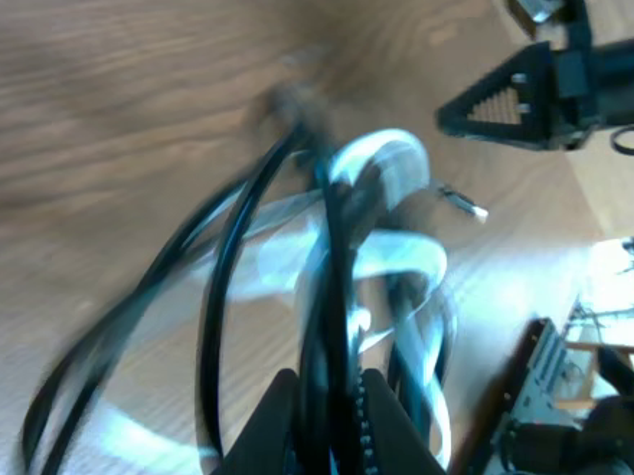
which of the spot at (535, 6) and the spot at (590, 192) does the camera see from farther away
(a) the spot at (535, 6)
(b) the spot at (590, 192)
b

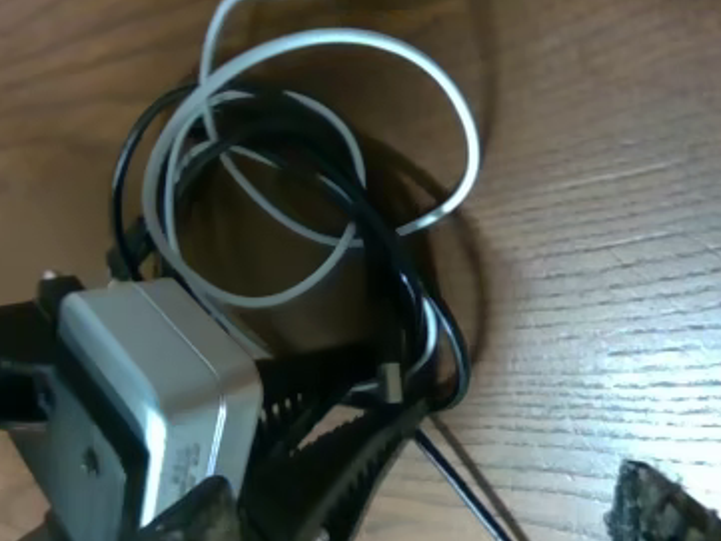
which of the spot at (400, 418) and the spot at (680, 220) does the camera see from farther away
(a) the spot at (680, 220)
(b) the spot at (400, 418)
b

